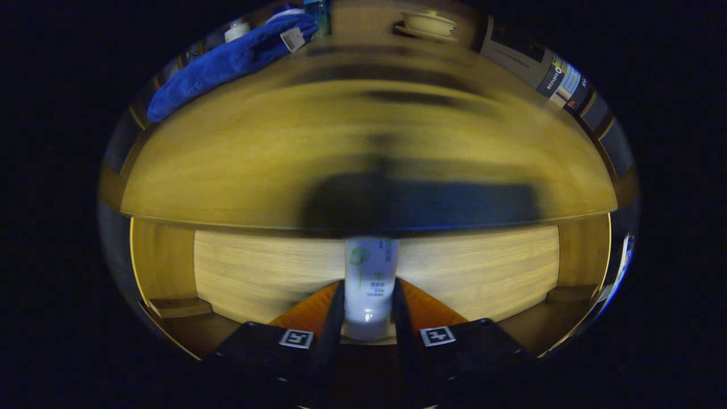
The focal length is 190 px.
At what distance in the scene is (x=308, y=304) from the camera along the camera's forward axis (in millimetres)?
91

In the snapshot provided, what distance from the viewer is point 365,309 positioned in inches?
4.10

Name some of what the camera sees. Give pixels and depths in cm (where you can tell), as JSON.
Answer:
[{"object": "blue towel", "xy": [227, 59]}, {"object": "wooden countertop", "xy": [363, 142]}, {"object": "open drawer", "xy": [255, 272], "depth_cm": 12.6}, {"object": "bowl", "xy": [427, 24]}, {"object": "white tube", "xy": [370, 278], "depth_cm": 10.7}]

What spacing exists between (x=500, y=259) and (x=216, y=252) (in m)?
0.25

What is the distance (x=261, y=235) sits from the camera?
126 millimetres

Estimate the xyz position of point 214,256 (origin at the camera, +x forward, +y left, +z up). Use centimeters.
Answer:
(12.5, 14.7, -4.8)

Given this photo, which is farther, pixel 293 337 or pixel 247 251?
pixel 247 251

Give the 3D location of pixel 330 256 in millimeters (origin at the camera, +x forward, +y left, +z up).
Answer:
(127, 28, -36)

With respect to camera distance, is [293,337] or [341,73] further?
[341,73]

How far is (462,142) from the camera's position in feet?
0.39

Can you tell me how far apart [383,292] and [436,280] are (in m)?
0.05

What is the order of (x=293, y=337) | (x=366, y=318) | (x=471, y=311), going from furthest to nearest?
(x=471, y=311), (x=366, y=318), (x=293, y=337)

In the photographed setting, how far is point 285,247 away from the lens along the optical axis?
127 millimetres

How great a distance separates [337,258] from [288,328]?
2.68 inches

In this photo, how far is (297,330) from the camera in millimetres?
61

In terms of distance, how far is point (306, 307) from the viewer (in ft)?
0.29

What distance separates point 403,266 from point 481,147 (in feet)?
0.40

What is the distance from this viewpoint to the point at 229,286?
12.7 centimetres
